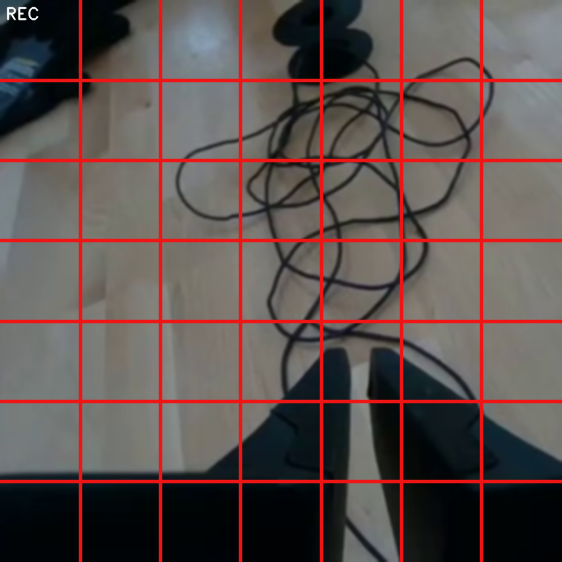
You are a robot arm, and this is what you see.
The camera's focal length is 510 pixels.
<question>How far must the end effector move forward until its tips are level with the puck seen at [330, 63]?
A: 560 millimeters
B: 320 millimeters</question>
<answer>B: 320 millimeters</answer>
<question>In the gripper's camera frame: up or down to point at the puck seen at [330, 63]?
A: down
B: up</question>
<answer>B: up</answer>
